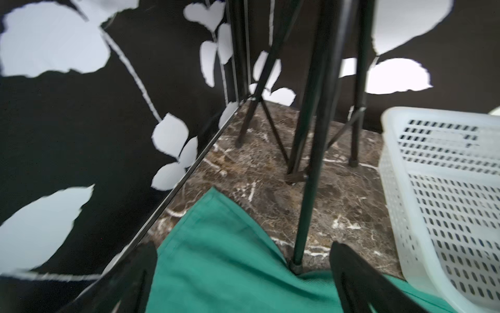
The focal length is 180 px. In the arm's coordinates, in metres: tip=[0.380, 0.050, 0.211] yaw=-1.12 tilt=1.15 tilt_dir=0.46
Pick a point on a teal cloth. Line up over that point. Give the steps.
Teal cloth: at (223, 271)
Going straight down, the gripper lands at: (250, 285)
Error right in the image ≈ -0.040 m
Error up in the image ≈ 0.017 m
Image right, in the arm's axes = (cos(yaw), sin(yaw)) = (cos(-1.12), sin(-1.12)) = (0.436, -0.900)
Image up, in the arm's axes = (-sin(yaw), cos(yaw)) = (0.900, 0.436)
Move = error right × image right + error up × image up = -0.040 × (0.436, -0.900) + 0.017 × (0.900, 0.436) = (-0.002, 0.043) m
Target = tip + move = (0.380, 0.050) + (-0.002, 0.043) = (0.378, 0.093) m
Distance to move = √((-0.002)² + 0.043²) = 0.043 m
Lined up already (within 0.02 m)? 0.043 ≥ 0.02, so no
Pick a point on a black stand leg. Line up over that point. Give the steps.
Black stand leg: at (337, 38)
Going straight down, the gripper lands at: (250, 285)
Error right in the image ≈ 0.069 m
Error up in the image ≈ 0.119 m
Image right, in the arm's axes = (cos(yaw), sin(yaw)) = (cos(-1.12), sin(-1.12)) = (0.436, -0.900)
Image up, in the arm's axes = (-sin(yaw), cos(yaw)) = (0.900, 0.436)
Move = error right × image right + error up × image up = 0.069 × (0.436, -0.900) + 0.119 × (0.900, 0.436) = (0.137, -0.010) m
Target = tip + move = (0.380, 0.050) + (0.137, -0.010) = (0.517, 0.040) m
Distance to move = √(0.137² + (-0.010)²) = 0.137 m
Lined up already (within 0.02 m)? 0.137 ≥ 0.02, so no
